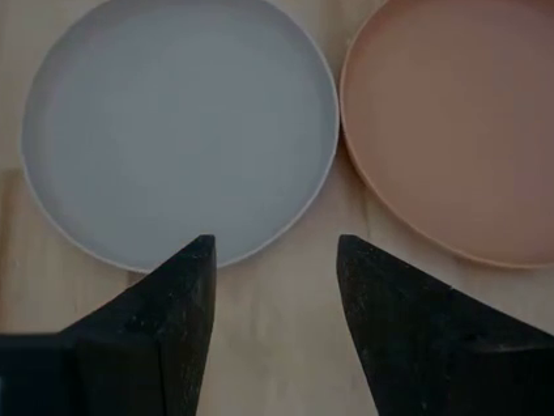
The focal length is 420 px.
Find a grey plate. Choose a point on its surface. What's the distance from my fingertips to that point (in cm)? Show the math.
Where the fingertips would meet: pixel (284, 259), depth ≈ 11.0 cm
Grey plate: pixel (179, 135), depth ≈ 25.9 cm
Ahead = object depth − fingertip depth = 25.9 − 11.0 = 14.9 cm
Right of the fingertips ≈ -5.0 cm
Down from the fingertips ≈ -4.9 cm
Distance = √(ahead² + right² + down²) = √(14.9² + (-5.0)² + (-4.9)²) = 16.5 cm
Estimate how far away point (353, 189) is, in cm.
24.7
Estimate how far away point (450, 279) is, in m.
0.23
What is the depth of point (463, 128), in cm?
25.5
